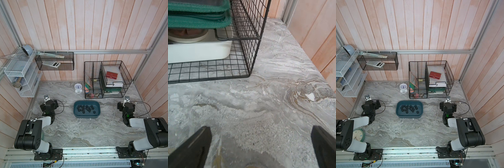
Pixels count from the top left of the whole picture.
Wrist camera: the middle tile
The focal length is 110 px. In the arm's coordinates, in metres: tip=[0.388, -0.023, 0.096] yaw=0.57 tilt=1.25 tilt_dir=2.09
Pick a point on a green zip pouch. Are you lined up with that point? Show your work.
Green zip pouch: pixel (170, 14)
Spot straight below the gripper: (251, 153)
Gap right in the image ≈ -0.123 m
Gap up in the image ≈ 0.108 m
Image right, in the arm's axes = (cos(yaw), sin(yaw)) = (cos(0.57), sin(0.57)) = (0.842, 0.540)
Image up, in the arm's axes = (-sin(yaw), cos(yaw)) = (-0.540, 0.842)
Move = gap right × image right + gap up × image up = -0.123 × (0.842, 0.540) + 0.108 × (-0.540, 0.842) = (-0.162, 0.025) m
Target = tip + move = (0.388, -0.023) + (-0.162, 0.025) = (0.226, 0.002) m
Length of the move = √((-0.162)² + 0.025²) = 0.164 m
Lined up (within 0.02 m)? 0.164 ≥ 0.02, so no
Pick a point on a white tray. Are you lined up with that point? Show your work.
White tray: pixel (170, 53)
Spot straight below the gripper: (251, 153)
Gap right in the image ≈ -0.149 m
Gap up in the image ≈ 0.111 m
Image right, in the arm's axes = (cos(yaw), sin(yaw)) = (cos(0.57), sin(0.57)) = (0.842, 0.540)
Image up, in the arm's axes = (-sin(yaw), cos(yaw)) = (-0.540, 0.842)
Move = gap right × image right + gap up × image up = -0.149 × (0.842, 0.540) + 0.111 × (-0.540, 0.842) = (-0.185, 0.013) m
Target = tip + move = (0.388, -0.023) + (-0.185, 0.013) = (0.203, -0.010) m
Length of the move = √((-0.185)² + 0.013²) = 0.185 m
Lined up (within 0.02 m)? 0.185 ≥ 0.02, so no
